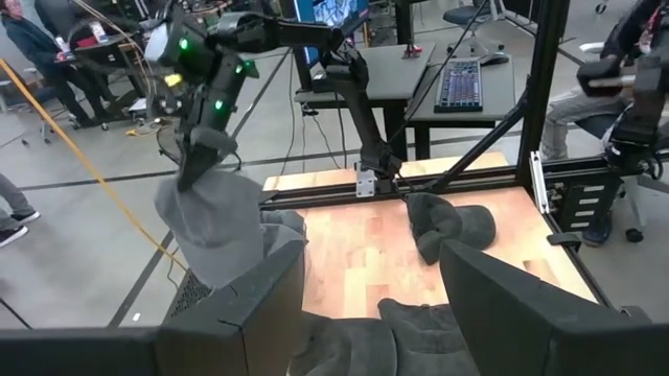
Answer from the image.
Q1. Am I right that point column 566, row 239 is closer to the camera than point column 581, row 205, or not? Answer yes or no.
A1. Yes.

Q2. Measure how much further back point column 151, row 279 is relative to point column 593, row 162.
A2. 117 centimeters.

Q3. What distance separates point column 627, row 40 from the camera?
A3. It's about 153 centimeters away.

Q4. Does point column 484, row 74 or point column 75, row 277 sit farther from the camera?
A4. The more distant is point column 75, row 277.

